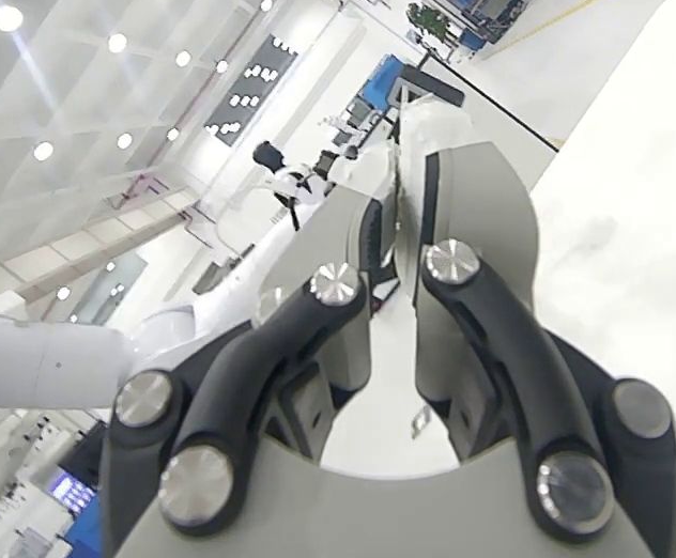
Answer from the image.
the surface at (580, 313) depth estimate ... 43.4 cm.
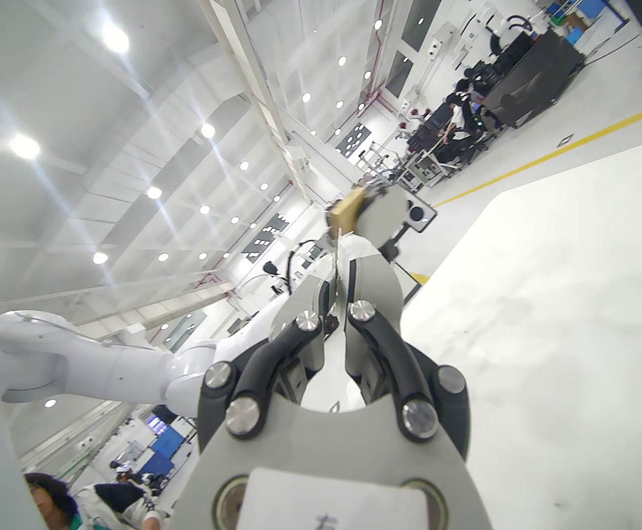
the surface at (508, 106) depth estimate ... 285.3 cm.
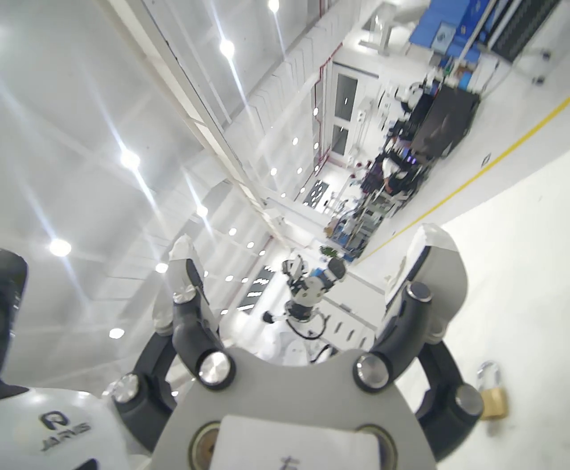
the surface at (502, 105) depth estimate ... 223.2 cm.
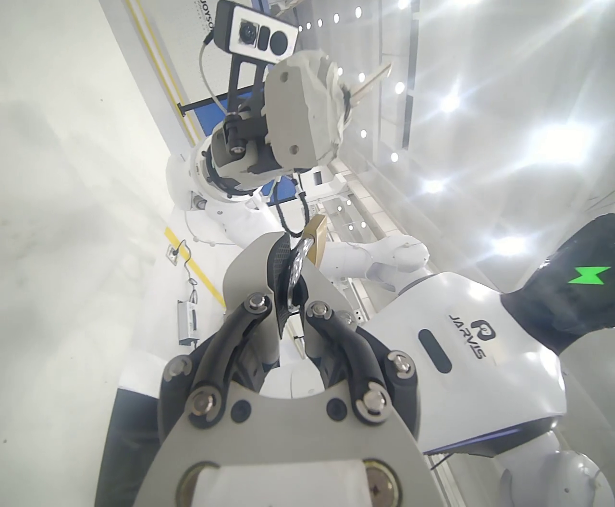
the surface at (67, 162) depth estimate ... 25.6 cm.
